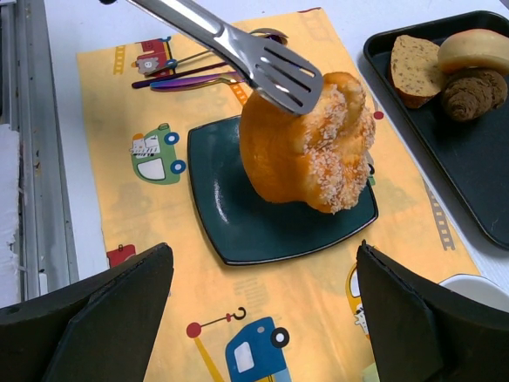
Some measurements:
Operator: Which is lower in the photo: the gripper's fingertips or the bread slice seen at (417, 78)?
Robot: The gripper's fingertips.
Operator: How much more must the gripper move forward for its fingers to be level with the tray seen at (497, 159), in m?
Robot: 0.240 m.
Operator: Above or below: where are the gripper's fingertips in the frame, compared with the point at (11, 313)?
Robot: Above.
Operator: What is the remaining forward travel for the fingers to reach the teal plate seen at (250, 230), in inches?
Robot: 4.9 in.
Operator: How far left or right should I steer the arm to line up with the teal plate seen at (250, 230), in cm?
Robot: 2.4 cm to the left.
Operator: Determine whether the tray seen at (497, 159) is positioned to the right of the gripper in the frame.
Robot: Yes.
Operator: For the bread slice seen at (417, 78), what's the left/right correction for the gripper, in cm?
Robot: 18.4 cm to the right.
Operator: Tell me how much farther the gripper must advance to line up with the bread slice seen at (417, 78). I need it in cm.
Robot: 33.6 cm.
